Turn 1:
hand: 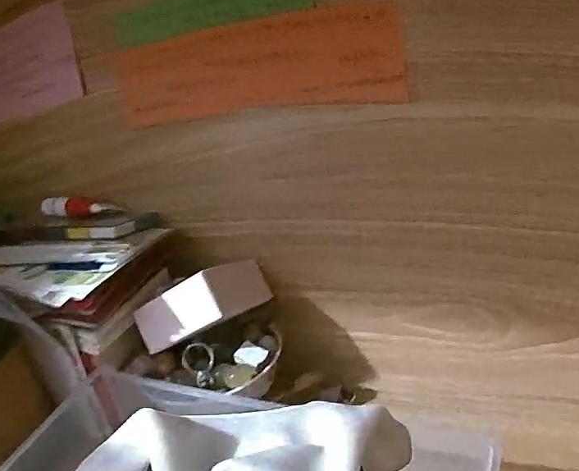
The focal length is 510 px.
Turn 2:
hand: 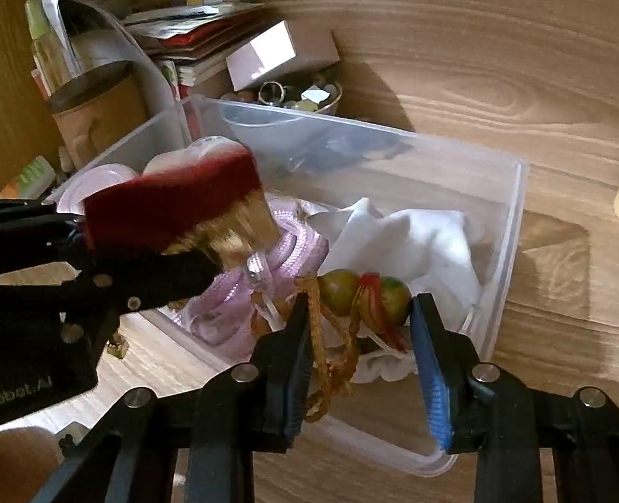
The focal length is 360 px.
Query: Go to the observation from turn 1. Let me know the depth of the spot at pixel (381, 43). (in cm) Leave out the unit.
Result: 27.9
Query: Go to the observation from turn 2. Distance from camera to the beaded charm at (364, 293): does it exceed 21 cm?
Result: No
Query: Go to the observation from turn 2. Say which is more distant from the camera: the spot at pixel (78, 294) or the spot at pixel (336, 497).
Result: spot at pixel (336, 497)
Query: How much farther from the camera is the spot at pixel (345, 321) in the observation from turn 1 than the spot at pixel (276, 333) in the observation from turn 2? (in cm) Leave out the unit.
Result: 26.5
